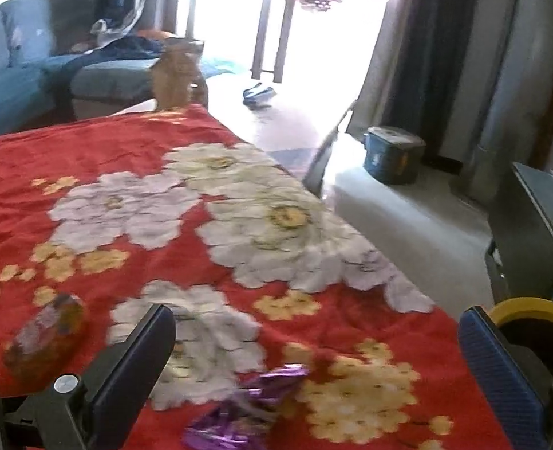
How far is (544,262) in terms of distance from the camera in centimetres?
74.1

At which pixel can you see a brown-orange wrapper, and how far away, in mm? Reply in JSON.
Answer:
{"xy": [45, 343], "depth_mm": 179}

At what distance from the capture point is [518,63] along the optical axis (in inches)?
51.25

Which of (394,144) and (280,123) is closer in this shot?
(280,123)

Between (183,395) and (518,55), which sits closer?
(183,395)

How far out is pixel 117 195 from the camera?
361mm

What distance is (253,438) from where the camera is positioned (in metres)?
0.16

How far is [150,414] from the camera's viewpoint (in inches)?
6.87

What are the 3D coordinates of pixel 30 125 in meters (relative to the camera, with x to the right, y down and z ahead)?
(-1.385, -0.524, 1.545)

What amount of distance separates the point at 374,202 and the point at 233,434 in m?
1.57

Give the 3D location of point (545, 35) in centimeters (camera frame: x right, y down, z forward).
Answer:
(129.8, -93.5, 116.0)

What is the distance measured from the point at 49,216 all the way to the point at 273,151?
0.68m

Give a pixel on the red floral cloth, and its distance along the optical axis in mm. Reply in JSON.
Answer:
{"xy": [148, 237], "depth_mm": 306}

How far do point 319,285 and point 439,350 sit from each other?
11.0 centimetres

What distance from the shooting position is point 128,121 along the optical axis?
1.831 feet

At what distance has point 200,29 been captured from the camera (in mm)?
2404

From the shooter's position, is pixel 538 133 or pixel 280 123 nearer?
pixel 280 123

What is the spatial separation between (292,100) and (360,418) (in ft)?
4.54

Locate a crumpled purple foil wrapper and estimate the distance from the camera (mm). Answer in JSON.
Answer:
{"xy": [237, 415], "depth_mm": 172}

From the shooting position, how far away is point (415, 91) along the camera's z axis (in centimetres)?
178.5
